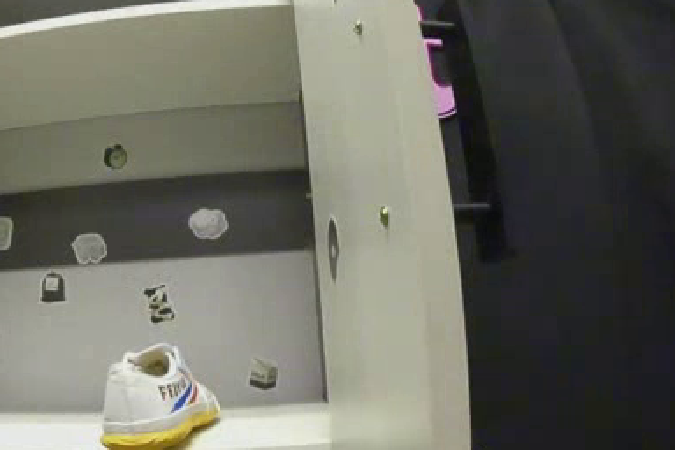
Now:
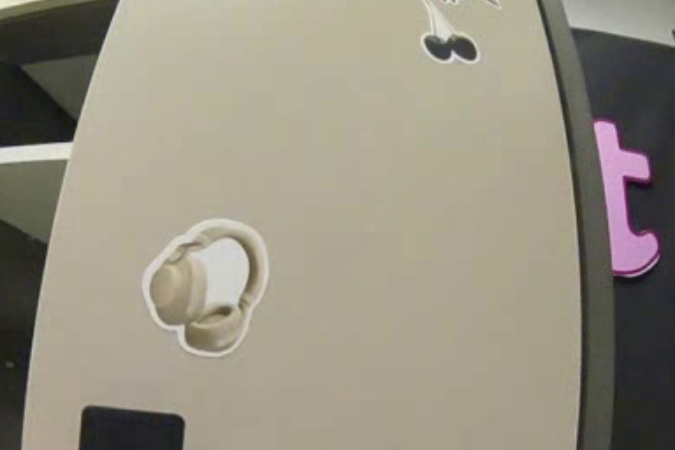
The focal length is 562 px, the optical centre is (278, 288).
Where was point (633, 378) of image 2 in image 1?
[452, 202]
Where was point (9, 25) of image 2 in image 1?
out of view
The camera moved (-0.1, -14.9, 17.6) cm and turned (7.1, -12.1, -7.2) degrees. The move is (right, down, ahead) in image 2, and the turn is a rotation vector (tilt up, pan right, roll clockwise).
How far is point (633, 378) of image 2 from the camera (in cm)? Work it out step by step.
In image 1: (452, 202)
Lens distortion: too large to triangulate
Estimated depth ≈ 65.8 cm
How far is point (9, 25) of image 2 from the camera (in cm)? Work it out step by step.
In image 1: out of view, so can't triangulate
Estimated depth ≈ 42.0 cm
